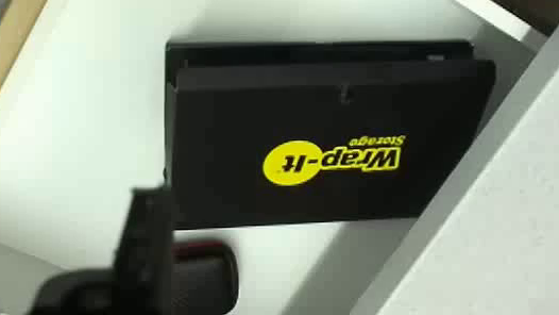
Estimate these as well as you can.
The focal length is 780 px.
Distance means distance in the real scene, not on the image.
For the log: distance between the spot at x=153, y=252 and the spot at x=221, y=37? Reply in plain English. Measured in 3D, the distance from the spot at x=153, y=252 to the spot at x=221, y=37 is 50.2 centimetres.
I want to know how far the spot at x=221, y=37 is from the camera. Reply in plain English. Looking through the camera, the spot at x=221, y=37 is about 62.0 centimetres away.
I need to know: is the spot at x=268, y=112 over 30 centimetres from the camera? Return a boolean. true
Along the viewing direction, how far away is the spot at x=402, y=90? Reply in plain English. Looking through the camera, the spot at x=402, y=90 is about 60.0 centimetres away.
